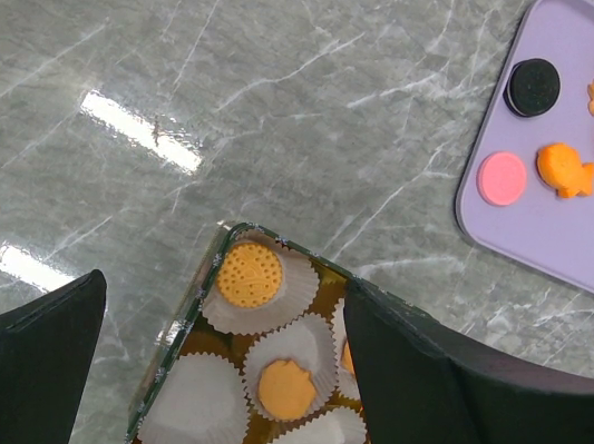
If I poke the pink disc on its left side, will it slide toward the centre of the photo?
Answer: No.
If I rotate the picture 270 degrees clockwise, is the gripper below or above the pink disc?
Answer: Below.
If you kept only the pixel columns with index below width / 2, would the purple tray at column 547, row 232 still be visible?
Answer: No.
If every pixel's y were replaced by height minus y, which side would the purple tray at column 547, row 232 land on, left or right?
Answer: Right.
